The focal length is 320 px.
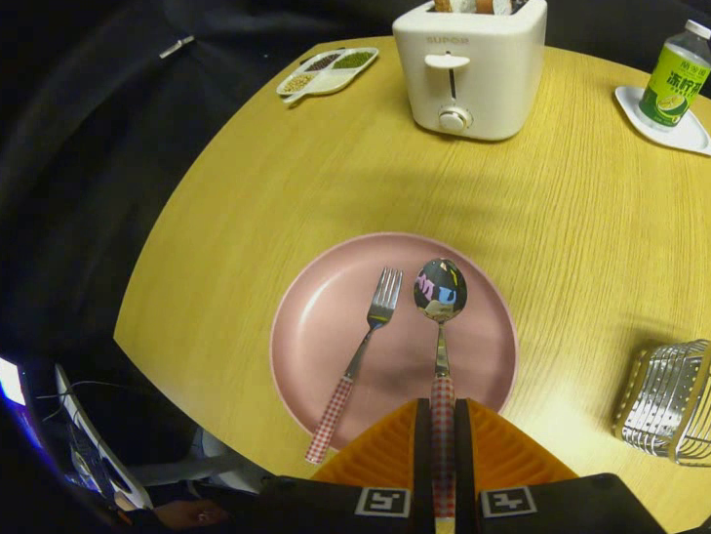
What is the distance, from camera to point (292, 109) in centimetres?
47.1

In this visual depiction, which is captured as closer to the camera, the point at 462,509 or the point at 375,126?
the point at 462,509

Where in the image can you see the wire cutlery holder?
[697, 396]

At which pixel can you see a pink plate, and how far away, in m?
(322, 327), 0.277 m

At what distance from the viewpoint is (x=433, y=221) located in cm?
29.1

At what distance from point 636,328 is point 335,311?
0.865ft

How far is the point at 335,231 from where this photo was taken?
32.7 centimetres

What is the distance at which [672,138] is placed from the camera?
214 millimetres

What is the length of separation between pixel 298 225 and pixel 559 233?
26.6 centimetres

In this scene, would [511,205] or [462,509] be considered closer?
[462,509]

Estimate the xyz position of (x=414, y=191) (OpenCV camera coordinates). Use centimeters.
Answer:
(5.7, -8.8, 31.2)

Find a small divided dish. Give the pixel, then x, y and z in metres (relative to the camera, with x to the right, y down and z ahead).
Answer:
(327,70), at (-0.083, -0.405, 0.481)

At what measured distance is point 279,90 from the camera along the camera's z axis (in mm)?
502

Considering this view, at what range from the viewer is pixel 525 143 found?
29.2cm

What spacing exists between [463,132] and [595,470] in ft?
1.308

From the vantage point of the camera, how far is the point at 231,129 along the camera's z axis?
523 mm

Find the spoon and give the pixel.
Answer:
(440,308)

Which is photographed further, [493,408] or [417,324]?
[417,324]

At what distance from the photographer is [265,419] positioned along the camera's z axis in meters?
0.280

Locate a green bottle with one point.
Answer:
(676, 79)

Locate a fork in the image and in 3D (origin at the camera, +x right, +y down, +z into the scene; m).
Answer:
[360, 356], at (0.001, 0.082, 0.250)

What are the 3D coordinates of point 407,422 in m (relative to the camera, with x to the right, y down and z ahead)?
(0.017, 0.073, 0.116)

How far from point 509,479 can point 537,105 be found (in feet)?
1.436
